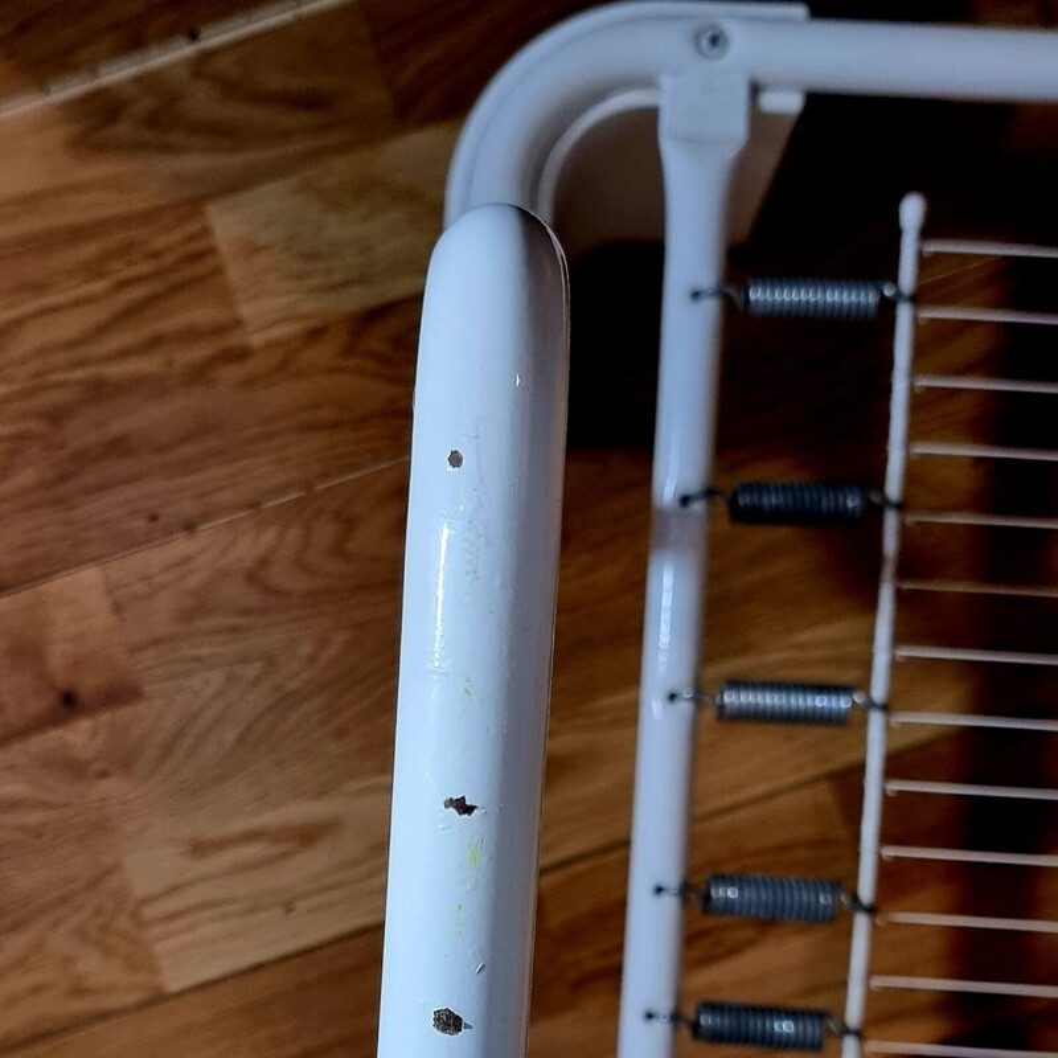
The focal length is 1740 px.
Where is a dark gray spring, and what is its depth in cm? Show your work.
Pixel: (812, 298)
Edge pixels: (738, 298), (881, 299)
Span in the image = sqrt((881 - 738)**2 + (299 - 298)**2) = 143 px
Real span ~ 5.3 cm
Depth = focal length * real span / span in the image = 1740 * 5.3 / 143 = 64.5 cm
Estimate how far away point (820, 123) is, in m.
0.819
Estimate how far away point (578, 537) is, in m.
0.825
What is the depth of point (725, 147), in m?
0.658
